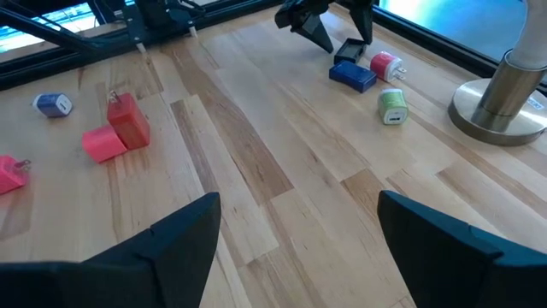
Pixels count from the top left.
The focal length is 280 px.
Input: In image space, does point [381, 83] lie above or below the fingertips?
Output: above
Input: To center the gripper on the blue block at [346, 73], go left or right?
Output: right
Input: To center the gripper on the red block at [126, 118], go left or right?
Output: left
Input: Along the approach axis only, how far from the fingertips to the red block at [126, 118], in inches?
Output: 8.9
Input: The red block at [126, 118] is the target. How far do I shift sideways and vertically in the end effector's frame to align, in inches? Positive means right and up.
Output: -7.7, -0.8
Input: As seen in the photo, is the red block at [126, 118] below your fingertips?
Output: no
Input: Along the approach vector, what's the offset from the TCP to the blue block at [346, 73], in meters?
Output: 0.320
